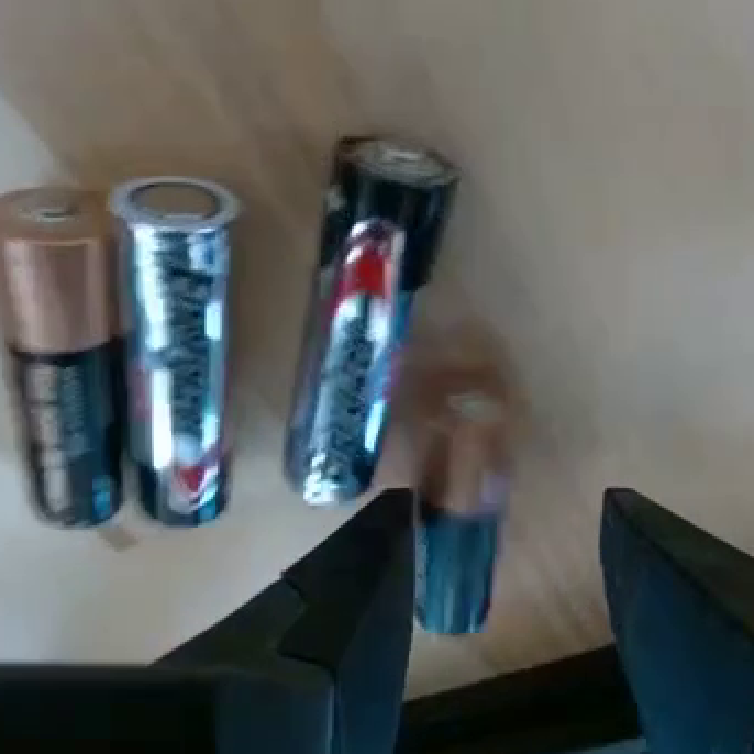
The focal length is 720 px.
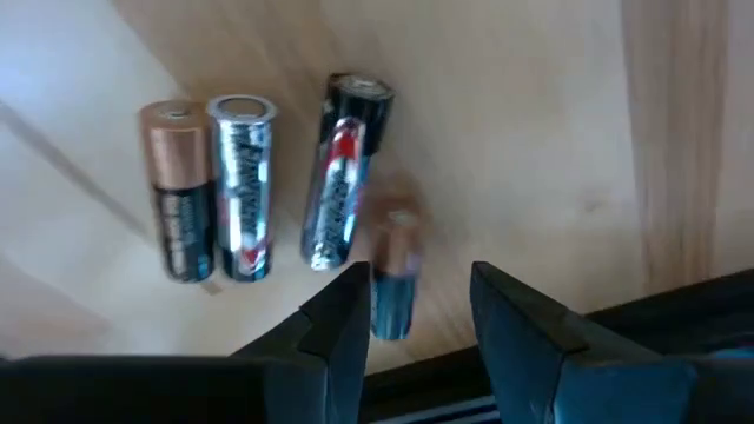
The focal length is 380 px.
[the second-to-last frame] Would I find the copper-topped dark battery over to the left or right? left
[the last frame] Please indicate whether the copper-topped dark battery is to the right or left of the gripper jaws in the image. left
